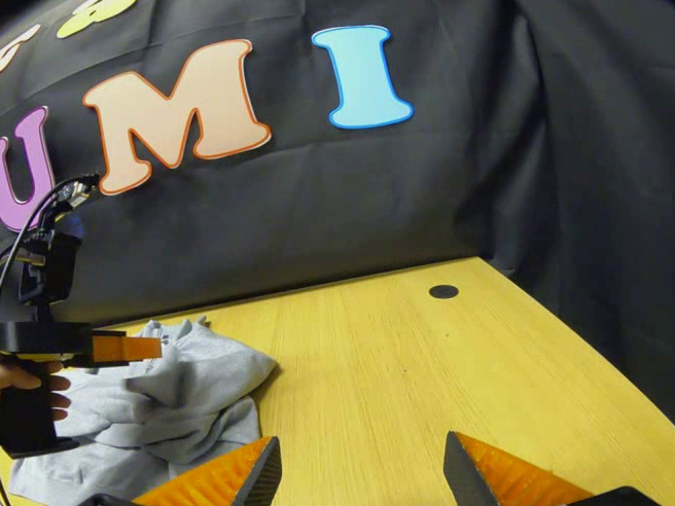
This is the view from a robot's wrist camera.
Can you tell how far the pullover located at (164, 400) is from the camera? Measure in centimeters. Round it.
32 centimeters.
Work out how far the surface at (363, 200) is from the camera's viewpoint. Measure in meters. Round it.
0.67 meters.
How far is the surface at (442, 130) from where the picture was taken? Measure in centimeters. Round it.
64 centimeters.
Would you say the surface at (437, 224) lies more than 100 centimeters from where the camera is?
No.
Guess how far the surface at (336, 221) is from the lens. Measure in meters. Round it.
0.68 meters.
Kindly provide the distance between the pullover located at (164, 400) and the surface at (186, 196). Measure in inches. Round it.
18 inches.
